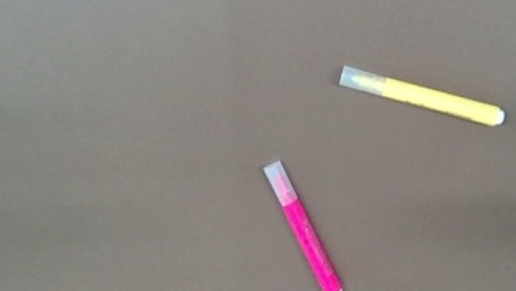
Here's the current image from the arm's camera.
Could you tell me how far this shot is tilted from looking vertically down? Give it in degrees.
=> Approx. 18 degrees.
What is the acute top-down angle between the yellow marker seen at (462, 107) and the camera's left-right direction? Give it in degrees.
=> Approx. 13 degrees.
